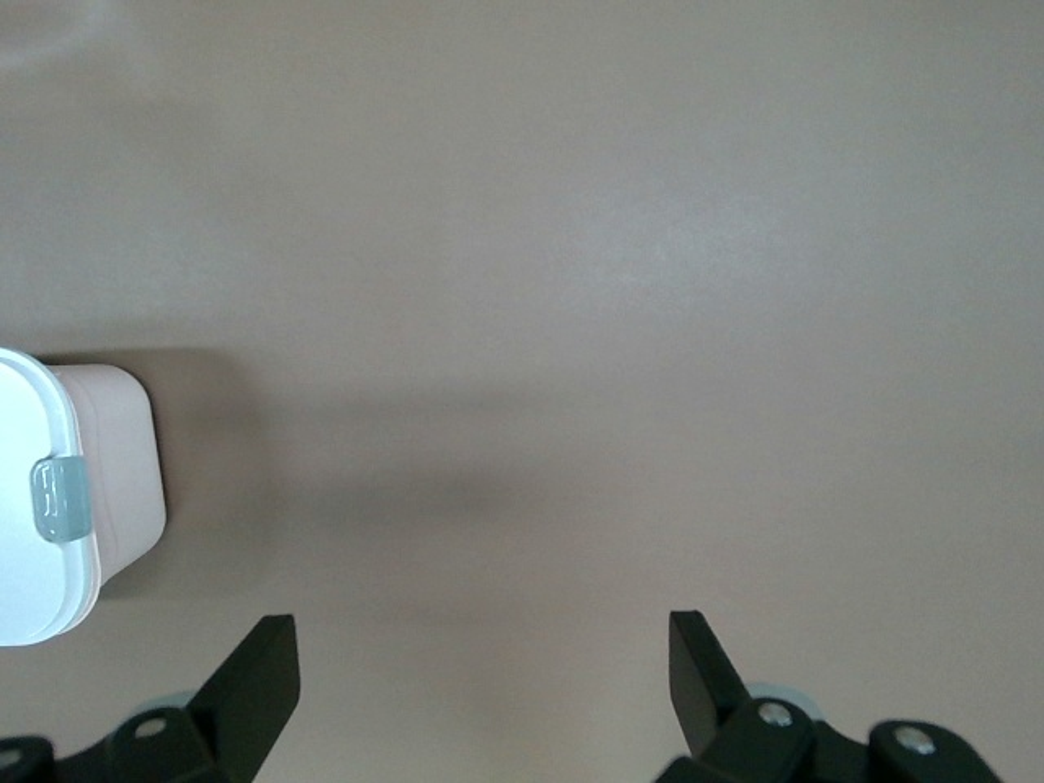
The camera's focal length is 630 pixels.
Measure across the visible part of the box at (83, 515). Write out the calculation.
Real size ≈ 21.6 cm
Edges: (83, 366), (83, 620)
Size in pixels = 620 - 366 = 254 px
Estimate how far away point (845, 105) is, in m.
0.549
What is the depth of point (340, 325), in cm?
60.8
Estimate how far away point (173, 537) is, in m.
0.650
